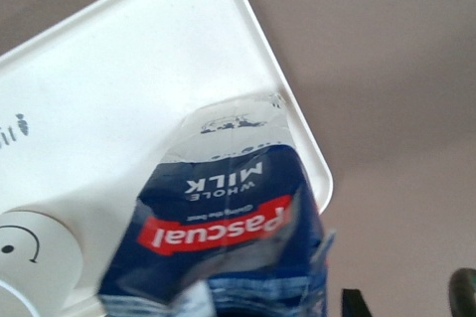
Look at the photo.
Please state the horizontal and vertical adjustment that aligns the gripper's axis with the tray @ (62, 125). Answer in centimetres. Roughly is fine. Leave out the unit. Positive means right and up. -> -14, 7
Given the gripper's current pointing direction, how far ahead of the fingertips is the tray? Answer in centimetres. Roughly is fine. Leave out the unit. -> 13
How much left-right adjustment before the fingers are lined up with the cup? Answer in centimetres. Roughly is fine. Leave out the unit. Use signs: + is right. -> -15
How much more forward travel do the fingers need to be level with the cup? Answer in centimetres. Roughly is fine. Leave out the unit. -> 8
